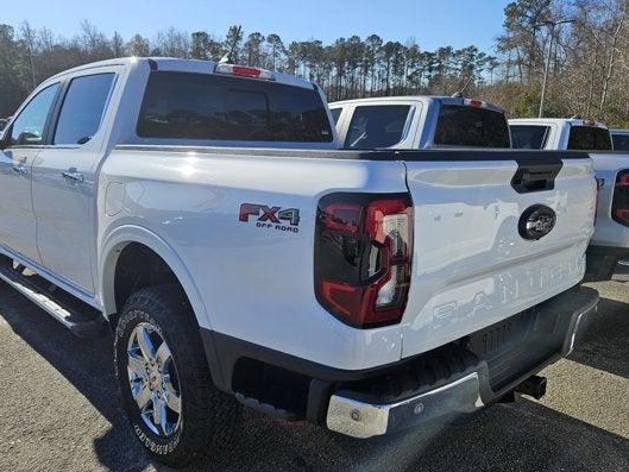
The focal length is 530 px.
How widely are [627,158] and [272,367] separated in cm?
366

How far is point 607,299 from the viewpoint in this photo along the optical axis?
5.81 metres

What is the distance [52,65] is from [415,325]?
70.1 meters

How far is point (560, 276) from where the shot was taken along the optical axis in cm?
276

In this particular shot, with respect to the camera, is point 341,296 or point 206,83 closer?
point 341,296

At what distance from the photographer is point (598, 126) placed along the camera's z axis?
312 inches

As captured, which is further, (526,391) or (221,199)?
(526,391)

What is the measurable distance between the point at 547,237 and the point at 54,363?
3367mm

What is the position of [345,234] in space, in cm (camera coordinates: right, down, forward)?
(10, 0, 175)

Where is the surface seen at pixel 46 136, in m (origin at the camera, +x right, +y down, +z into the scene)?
(-2.00, -0.75, 3.94)

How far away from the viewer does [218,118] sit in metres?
3.62

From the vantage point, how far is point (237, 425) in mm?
2506

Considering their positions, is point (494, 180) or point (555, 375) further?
point (555, 375)

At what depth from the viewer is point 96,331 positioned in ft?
10.7

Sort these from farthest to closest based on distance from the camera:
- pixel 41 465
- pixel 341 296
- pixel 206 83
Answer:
pixel 206 83, pixel 41 465, pixel 341 296

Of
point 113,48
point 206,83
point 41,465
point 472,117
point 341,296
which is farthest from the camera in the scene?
point 113,48

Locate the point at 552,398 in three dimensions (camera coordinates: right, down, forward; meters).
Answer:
(1.55, 1.06, 3.54)

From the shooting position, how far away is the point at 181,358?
2.38 metres

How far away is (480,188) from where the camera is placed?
81.7 inches

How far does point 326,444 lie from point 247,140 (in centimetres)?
205

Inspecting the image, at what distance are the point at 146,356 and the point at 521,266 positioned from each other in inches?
72.8

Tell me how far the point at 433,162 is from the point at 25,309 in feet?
14.6

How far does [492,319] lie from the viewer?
90.2 inches
